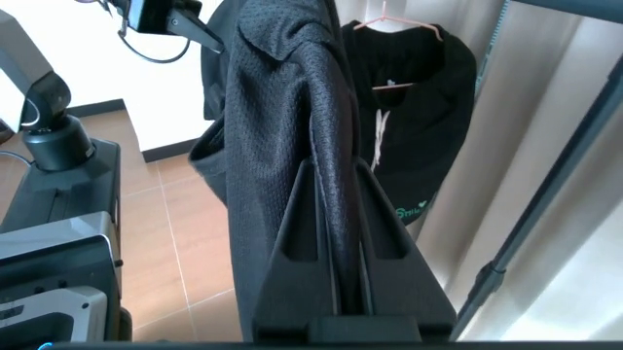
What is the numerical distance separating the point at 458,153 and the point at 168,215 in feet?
4.300

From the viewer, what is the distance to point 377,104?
0.571 meters

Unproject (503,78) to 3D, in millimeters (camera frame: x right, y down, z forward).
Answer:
(373, -189, 592)

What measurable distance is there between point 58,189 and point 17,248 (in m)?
0.115

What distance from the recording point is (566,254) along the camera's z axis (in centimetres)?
65.1

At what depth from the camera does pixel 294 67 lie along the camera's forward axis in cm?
12.5

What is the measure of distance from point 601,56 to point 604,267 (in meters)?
0.408

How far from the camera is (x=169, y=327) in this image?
1118 mm

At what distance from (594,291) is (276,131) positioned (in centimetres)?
81.9

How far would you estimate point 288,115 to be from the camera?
0.414 ft

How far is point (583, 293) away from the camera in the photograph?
65.4 centimetres

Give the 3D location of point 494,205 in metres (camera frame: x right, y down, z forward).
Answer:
(0.435, 0.068, 0.726)

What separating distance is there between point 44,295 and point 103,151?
0.902 ft

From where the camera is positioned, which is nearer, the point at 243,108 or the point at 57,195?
the point at 243,108

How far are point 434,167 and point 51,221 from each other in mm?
713

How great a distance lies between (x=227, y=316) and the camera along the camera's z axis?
45.65 inches

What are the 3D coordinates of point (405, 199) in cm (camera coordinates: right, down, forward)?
(23.3, 5.6, 75.5)

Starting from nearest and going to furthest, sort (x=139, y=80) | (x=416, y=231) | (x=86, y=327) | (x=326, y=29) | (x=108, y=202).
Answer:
(x=326, y=29) < (x=86, y=327) < (x=108, y=202) < (x=416, y=231) < (x=139, y=80)

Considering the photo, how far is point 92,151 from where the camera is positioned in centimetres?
55.1

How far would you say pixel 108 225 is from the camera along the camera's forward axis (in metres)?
0.461

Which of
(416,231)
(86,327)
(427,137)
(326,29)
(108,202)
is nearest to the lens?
(326,29)

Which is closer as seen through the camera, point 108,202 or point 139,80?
point 108,202

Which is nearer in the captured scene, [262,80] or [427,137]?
[262,80]
